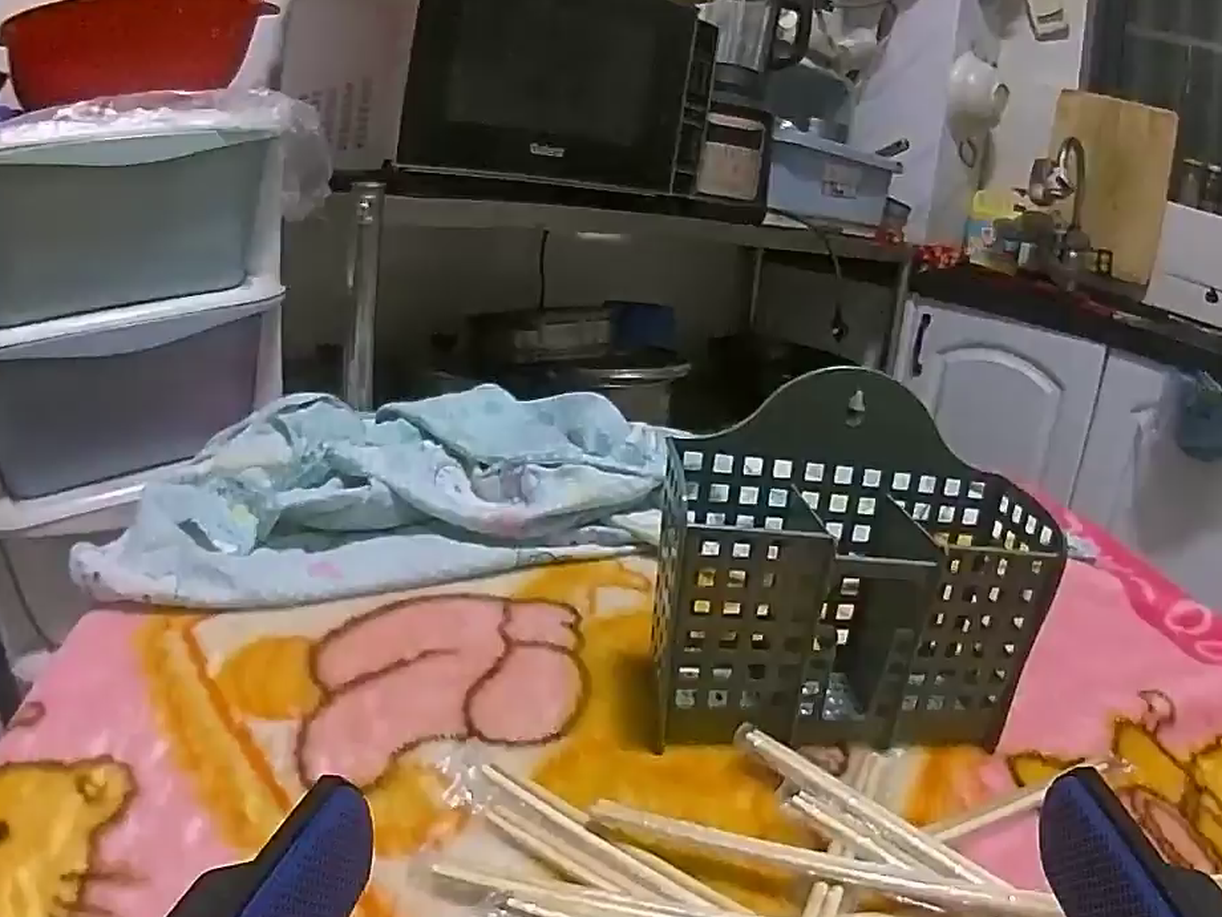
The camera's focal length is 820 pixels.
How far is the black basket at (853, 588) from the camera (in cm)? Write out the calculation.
Actual size ≈ 17.4 cm
Opposite edges: (859, 368), (859, 743)
Apparent size = 743 - 368 = 375 px
Depth = focal length × actual size / apparent size = 820 × 17.4 / 375 = 38.0 cm
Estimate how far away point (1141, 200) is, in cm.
161.2
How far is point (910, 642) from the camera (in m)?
0.349
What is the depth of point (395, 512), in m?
0.498
